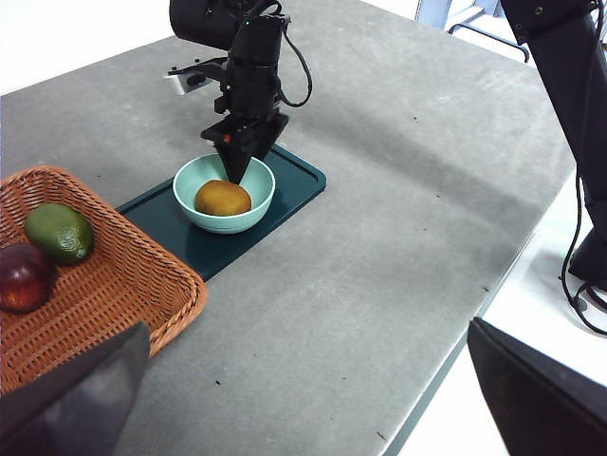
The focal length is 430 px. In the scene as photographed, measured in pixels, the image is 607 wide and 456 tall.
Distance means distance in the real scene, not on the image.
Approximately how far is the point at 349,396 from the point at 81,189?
1.203 feet

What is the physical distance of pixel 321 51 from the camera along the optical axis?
35.54 inches

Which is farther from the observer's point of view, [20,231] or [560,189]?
[560,189]

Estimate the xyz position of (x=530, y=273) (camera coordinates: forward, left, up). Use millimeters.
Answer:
(532, -270, -55)

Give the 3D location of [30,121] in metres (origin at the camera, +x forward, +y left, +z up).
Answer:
(0.669, 0.434, 0.166)

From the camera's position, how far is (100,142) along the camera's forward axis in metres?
0.646

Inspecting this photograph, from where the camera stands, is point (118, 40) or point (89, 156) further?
point (118, 40)

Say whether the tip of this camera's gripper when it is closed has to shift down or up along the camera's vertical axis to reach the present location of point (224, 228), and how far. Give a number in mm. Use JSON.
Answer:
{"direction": "up", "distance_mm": 29}

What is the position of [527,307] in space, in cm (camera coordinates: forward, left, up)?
(49.7, -24.9, -9.1)

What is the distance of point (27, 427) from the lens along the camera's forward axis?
7.7 centimetres

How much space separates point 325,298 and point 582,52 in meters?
0.351

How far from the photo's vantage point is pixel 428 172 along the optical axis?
656 millimetres

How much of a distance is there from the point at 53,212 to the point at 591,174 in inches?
22.47

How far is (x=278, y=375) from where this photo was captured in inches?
16.58

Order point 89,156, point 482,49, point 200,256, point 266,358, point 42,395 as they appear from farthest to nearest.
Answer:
point 482,49 → point 89,156 → point 200,256 → point 266,358 → point 42,395

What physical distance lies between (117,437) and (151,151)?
0.592 m

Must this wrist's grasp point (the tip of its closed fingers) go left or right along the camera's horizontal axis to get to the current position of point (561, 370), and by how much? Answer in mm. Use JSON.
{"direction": "right", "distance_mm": 52}

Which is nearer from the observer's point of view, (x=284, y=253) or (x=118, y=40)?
(x=284, y=253)

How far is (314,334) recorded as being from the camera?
1.489 feet

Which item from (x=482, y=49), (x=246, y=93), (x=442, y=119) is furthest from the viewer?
(x=482, y=49)

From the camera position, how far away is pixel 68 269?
475mm

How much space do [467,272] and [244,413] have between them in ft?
1.008

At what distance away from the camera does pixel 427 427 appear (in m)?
0.401

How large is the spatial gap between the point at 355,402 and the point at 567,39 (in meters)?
0.396

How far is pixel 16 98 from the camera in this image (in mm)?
708

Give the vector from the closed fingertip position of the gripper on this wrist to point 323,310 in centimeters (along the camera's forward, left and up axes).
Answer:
(35.2, -1.3, -6.1)

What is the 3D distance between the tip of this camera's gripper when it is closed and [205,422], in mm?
316
